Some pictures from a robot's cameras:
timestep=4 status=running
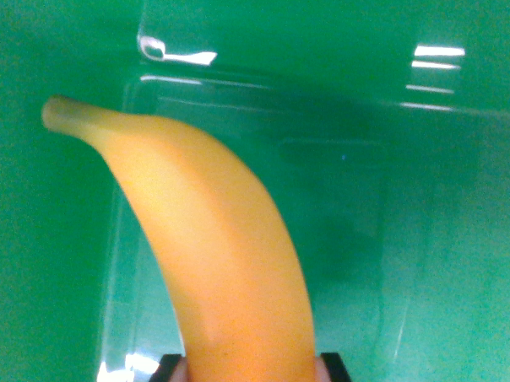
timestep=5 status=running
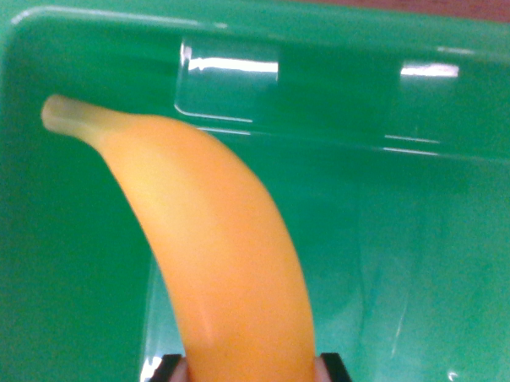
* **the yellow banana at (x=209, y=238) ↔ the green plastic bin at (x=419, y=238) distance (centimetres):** 18
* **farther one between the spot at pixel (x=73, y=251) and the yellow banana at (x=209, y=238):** spot at pixel (x=73, y=251)
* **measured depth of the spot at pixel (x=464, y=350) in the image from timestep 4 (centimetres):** 20
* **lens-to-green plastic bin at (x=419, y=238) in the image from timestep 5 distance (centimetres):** 27
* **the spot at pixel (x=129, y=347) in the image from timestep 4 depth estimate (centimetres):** 21
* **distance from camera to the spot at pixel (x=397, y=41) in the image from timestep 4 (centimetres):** 15
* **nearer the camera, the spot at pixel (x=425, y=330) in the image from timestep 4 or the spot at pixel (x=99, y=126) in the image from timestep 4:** spot at pixel (x=99, y=126) in the image from timestep 4
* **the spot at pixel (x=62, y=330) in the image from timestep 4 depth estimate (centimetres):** 19
